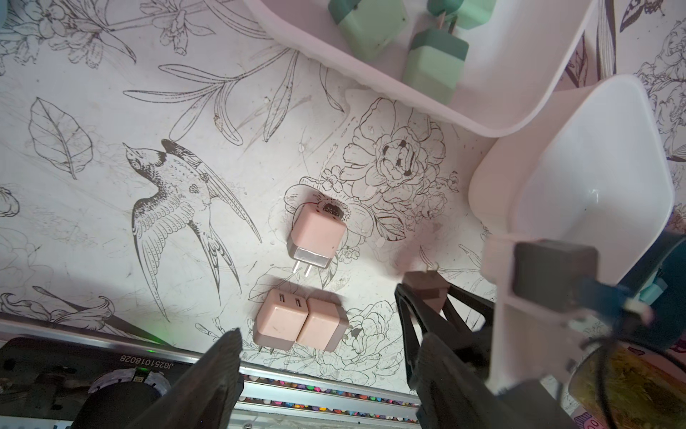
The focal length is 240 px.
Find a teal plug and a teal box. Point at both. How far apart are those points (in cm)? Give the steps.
Teal plug: pixel (370, 21), depth ≈ 16.9 cm
Teal box: pixel (437, 55), depth ≈ 18.8 cm
Offset across the image ≈ 5.6 cm
Depth offset = 18.8 - 16.9 = 1.9 cm
Distance = √(offset across the image² + depth offset²) = √(5.6² + 1.9²) = 5.9 cm
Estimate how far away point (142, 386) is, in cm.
21.5
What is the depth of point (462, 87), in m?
0.232
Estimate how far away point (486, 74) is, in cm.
22.5
